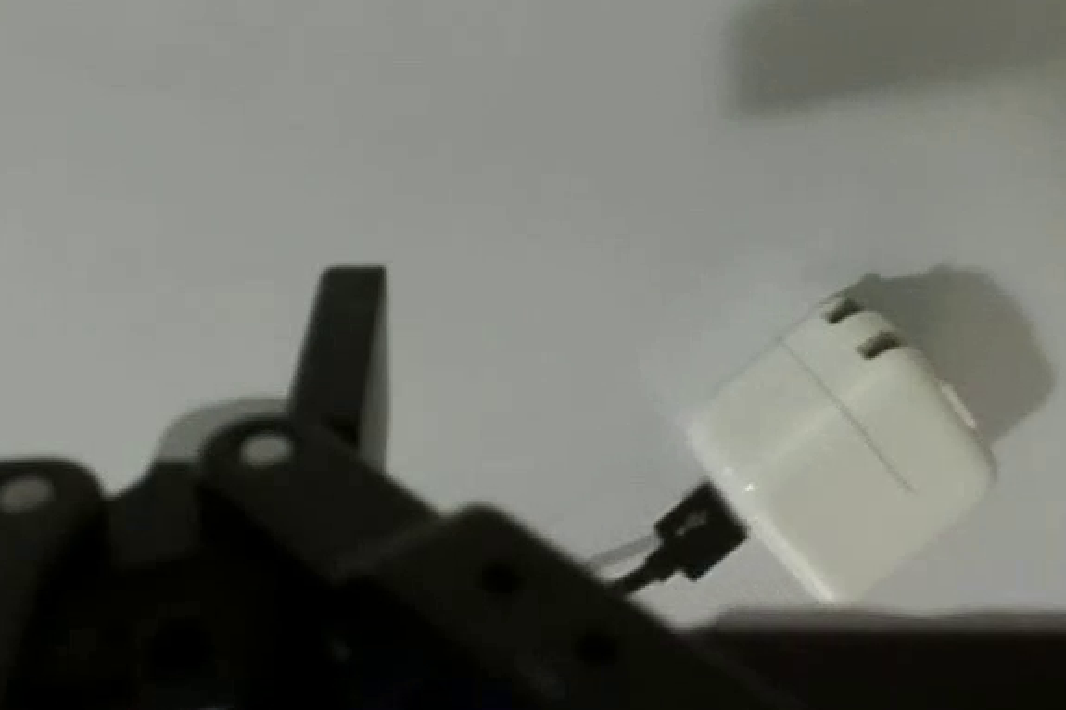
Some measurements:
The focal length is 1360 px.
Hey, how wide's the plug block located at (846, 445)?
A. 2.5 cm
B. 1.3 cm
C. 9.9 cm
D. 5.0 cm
D
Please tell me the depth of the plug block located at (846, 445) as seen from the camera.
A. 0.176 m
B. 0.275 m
B
